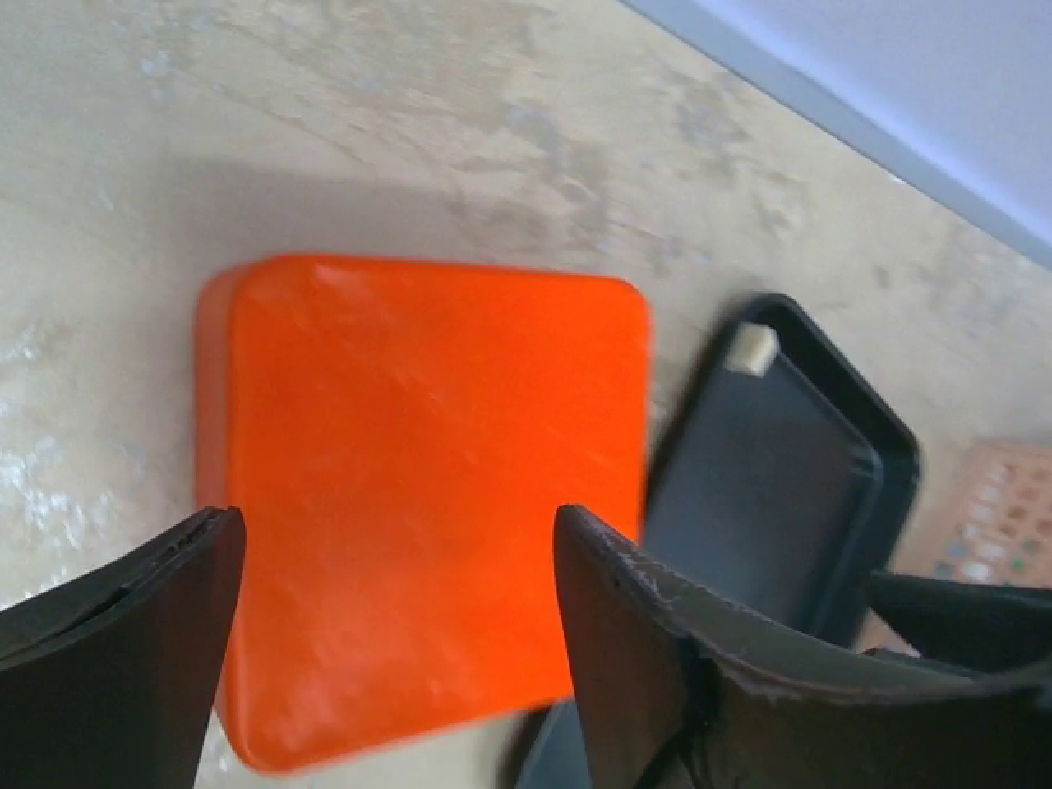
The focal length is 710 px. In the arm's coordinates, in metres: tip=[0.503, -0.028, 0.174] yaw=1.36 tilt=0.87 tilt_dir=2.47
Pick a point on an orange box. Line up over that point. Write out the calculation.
Orange box: pixel (419, 390)
Going straight down, the gripper lands at: (270, 457)
Gap right in the image ≈ 0.056 m
Gap up in the image ≈ 0.020 m
Image right, in the arm's axes = (cos(yaw), sin(yaw)) = (cos(1.36), sin(1.36)) = (0.209, 0.978)
Image up, in the arm's axes = (-sin(yaw), cos(yaw)) = (-0.978, 0.209)
Move = gap right * image right + gap up * image up = 0.056 * (0.209, 0.978) + 0.020 * (-0.978, 0.209) = (-0.008, 0.059) m
Goal = tip + move = (0.503, -0.028) + (-0.008, 0.059) = (0.495, 0.031) m
Length of the move = sqrt((-0.008)^2 + 0.059^2) = 0.060 m
Lined up before moving (within 0.02 m)? 0.060 >= 0.02, so no
